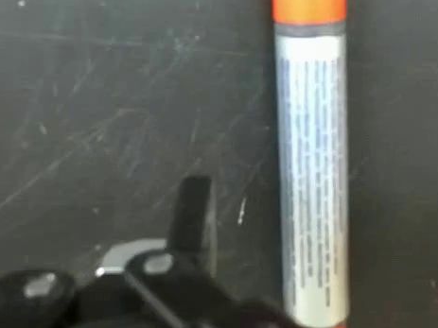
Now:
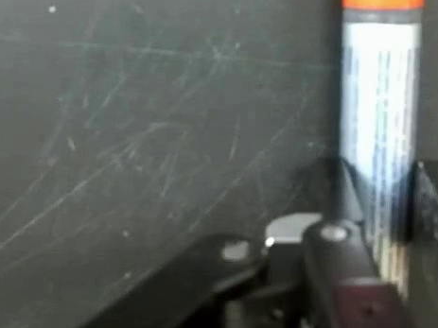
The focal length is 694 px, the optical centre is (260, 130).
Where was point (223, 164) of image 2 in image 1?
[186, 146]
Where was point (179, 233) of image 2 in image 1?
[146, 209]
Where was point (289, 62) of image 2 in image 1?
[247, 53]
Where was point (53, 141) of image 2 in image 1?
[26, 125]
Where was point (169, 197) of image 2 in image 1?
[136, 176]
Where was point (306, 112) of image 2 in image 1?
[262, 98]
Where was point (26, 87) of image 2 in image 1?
out of view
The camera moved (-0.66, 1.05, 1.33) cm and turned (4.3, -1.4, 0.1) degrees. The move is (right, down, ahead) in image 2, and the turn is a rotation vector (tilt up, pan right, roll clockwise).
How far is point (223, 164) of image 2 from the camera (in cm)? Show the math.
Same point in image 1: (186, 146)
Lens distortion: small
With the camera's turn undone = (186, 146) rotated by (-4.3, 1.4, -0.1) degrees = (203, 198)
Parallax in y = 198 - 164 = 34 px
Pixels from centre = 198 - 130 = 68 px
Depth = (focal length * move down - pixels from centre * move ahead) / parallax = (694 * 1.05 - 68 * 1.33) / 34 = (728.7 - 90.44) / 34 = 638.26 / 34 = 18.8 cm
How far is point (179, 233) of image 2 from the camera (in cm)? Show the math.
Same point in image 1: (146, 209)
Lens distortion: small
With the camera's turn undone = (146, 209) rotated by (-4.3, 1.4, -0.1) degrees = (162, 262)
Parallax in y = 262 - 233 = 29 px
Pixels from centre = 262 - 130 = 132 px
Depth = (focal length * move down - pixels from centre * move ahead) / parallax = (694 * 1.05 - 132 * 1.33) / 29 = (728.7 - 175.56) / 29 = 553.14 / 29 = 19.1 cm
